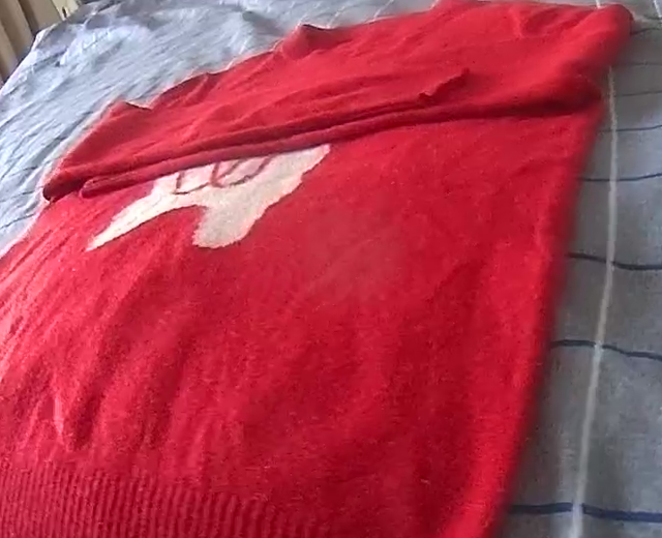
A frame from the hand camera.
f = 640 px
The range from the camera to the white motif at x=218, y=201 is 309mm.
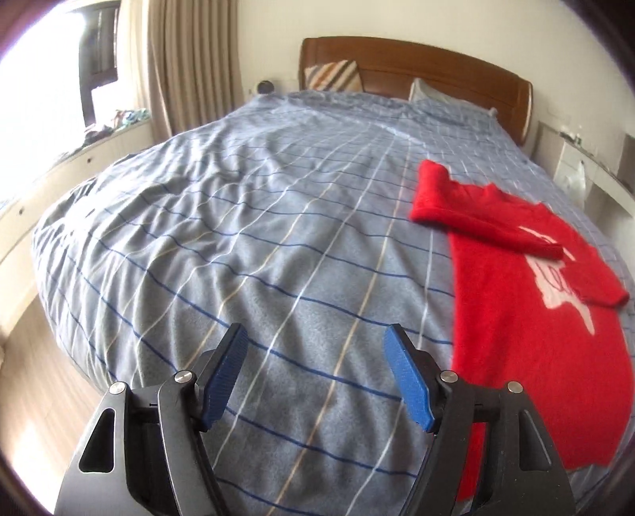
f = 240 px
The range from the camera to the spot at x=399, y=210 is 290mm.
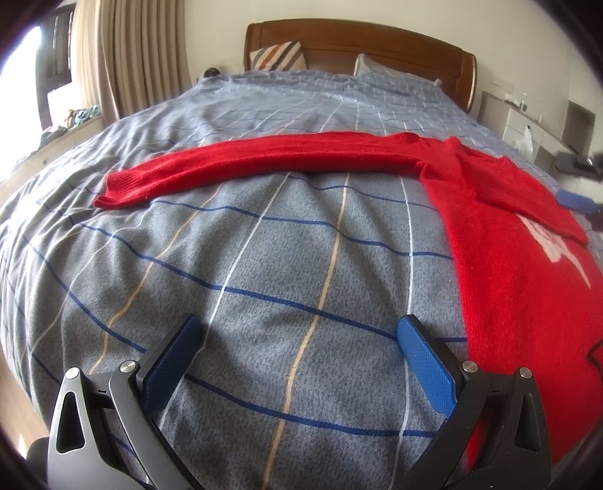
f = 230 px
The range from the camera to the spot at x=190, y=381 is 75mm.
